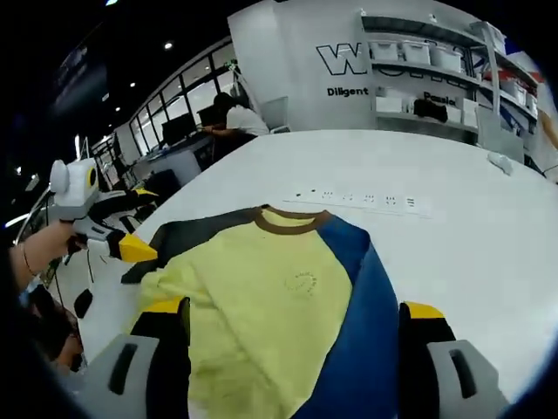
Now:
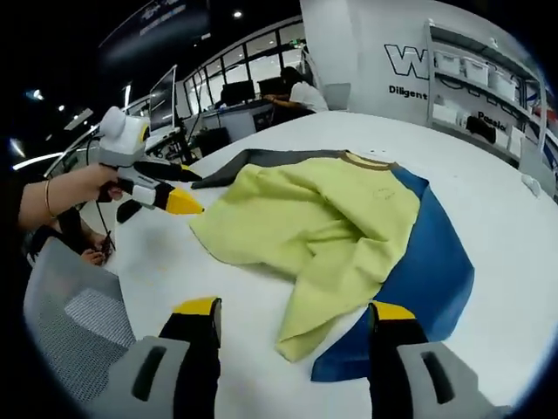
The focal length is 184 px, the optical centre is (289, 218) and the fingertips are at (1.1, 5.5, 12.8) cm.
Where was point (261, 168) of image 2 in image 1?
[162, 271]
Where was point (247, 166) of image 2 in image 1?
[148, 273]
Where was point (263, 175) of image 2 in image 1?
[164, 284]
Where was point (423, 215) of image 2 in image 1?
[353, 311]
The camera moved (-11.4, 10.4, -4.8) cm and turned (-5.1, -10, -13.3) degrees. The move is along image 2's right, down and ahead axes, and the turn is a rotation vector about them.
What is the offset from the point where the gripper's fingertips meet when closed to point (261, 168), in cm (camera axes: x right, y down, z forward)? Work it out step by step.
In image 1: (162, 271)
Lens distortion: too large to triangulate
Depth ≈ 29.3 cm
Right of the camera ≈ -4.6 cm
Down from the camera ≈ -8.4 cm
From the fingertips = (right, down, depth) − fingertips = (-4.6, -8.4, 29.3) − (1.1, 5.5, 12.8) = (-5.7, -13.9, 16.5) cm
Is that point where the fingertips would close? no
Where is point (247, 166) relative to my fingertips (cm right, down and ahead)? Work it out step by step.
In image 1: (148, 273)
Lens distortion: too large to triangulate
Depth ≈ 28.4 cm
Right of the camera ≈ -6.8 cm
Down from the camera ≈ -8.5 cm
From the fingertips = (right, down, depth) − fingertips = (-6.8, -8.5, 28.4) − (1.1, 5.5, 12.8) = (-7.9, -14.0, 15.6) cm
Is that point where the fingertips would close? no
